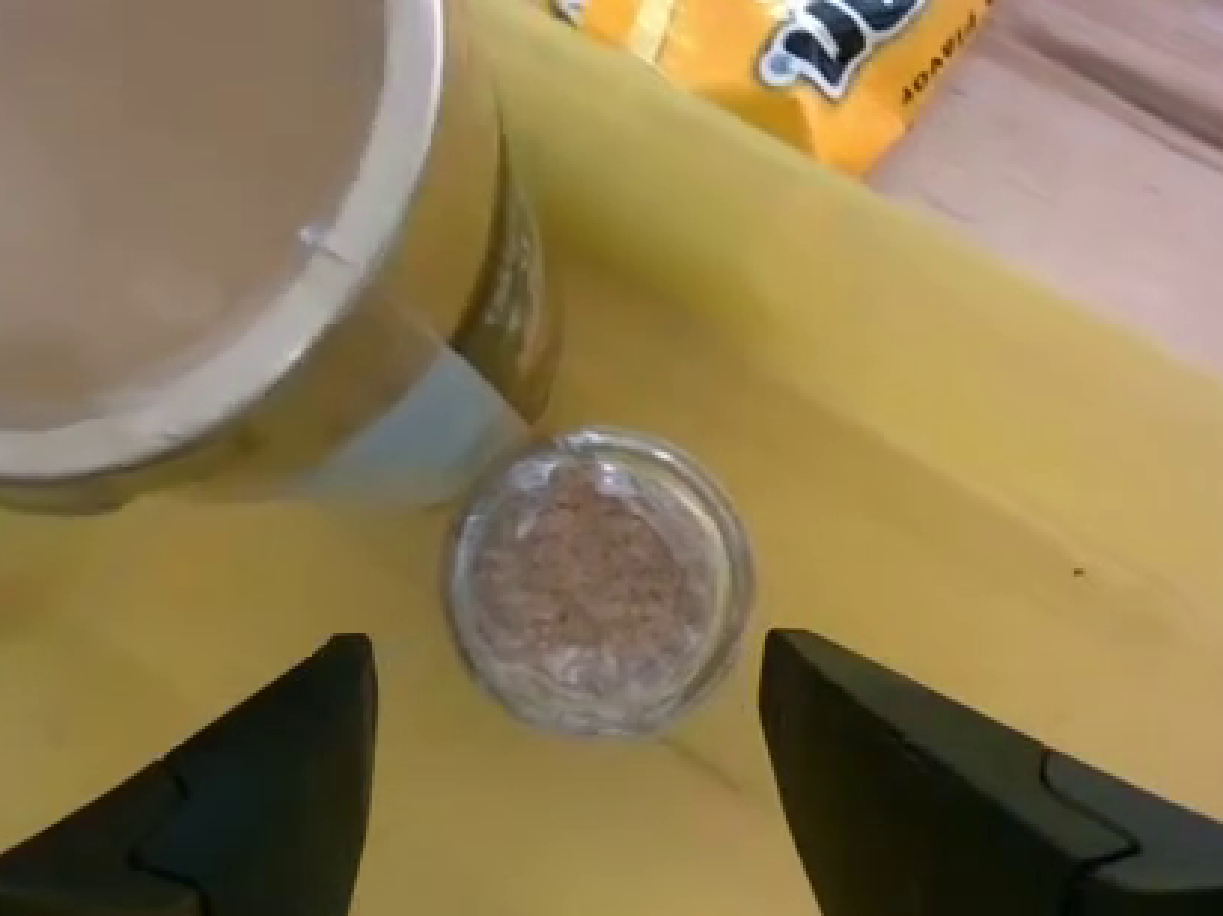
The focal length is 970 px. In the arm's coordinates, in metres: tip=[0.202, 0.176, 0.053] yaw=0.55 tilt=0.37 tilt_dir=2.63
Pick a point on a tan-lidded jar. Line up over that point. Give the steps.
Tan-lidded jar: at (117, 230)
Going straight down, the gripper lands at: (625, 616)
Offset right in the image ≈ -0.028 m
Offset up in the image ≈ 0.040 m
Image right, in the arm's axes = (cos(yaw), sin(yaw)) = (cos(0.55), sin(0.55)) = (0.853, 0.523)
Image up, in the arm's axes = (-sin(yaw), cos(yaw)) = (-0.523, 0.853)
Move = offset right * image right + offset up * image up = -0.028 * (0.853, 0.523) + 0.040 * (-0.523, 0.853) = (-0.045, 0.019) m
Target = tip + move = (0.202, 0.176) + (-0.045, 0.019) = (0.157, 0.195) m
Distance to move = sqrt((-0.045)^2 + 0.019^2) = 0.049 m
Already lined up (within 0.02 m)? 0.049 >= 0.02, so no
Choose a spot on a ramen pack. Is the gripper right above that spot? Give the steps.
Ramen pack: at (822, 63)
Going straight down, the gripper lands at: (625, 616)
Offset right in the image ≈ 0.029 m
Offset up in the image ≈ 0.082 m
Image right, in the arm's axes = (cos(yaw), sin(yaw)) = (cos(0.55), sin(0.55)) = (0.853, 0.523)
Image up, in the arm's axes = (-sin(yaw), cos(yaw)) = (-0.523, 0.853)
Move = offset right * image right + offset up * image up = 0.029 * (0.853, 0.523) + 0.082 * (-0.523, 0.853) = (-0.018, 0.085) m
Target = tip + move = (0.202, 0.176) + (-0.018, 0.085) = (0.184, 0.261) m
Distance to move = sqrt((-0.018)^2 + 0.085^2) = 0.087 m
Lined up (within 0.02 m)? 0.087 >= 0.02, so no
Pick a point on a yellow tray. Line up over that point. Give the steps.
Yellow tray: at (1054, 524)
Going straight down, the gripper lands at: (625, 616)
Offset right in the image ≈ 0.071 m
Offset up in the image ≈ 0.016 m
Image right, in the arm's axes = (cos(yaw), sin(yaw)) = (cos(0.55), sin(0.55)) = (0.853, 0.523)
Image up, in the arm's axes = (-sin(yaw), cos(yaw)) = (-0.523, 0.853)
Move = offset right * image right + offset up * image up = 0.071 * (0.853, 0.523) + 0.016 * (-0.523, 0.853) = (0.052, 0.051) m
Target = tip + move = (0.202, 0.176) + (0.052, 0.051) = (0.254, 0.227) m
Distance to move = sqrt(0.052^2 + 0.051^2) = 0.073 m
Already lined up (within 0.02 m)? 0.073 >= 0.02, so no
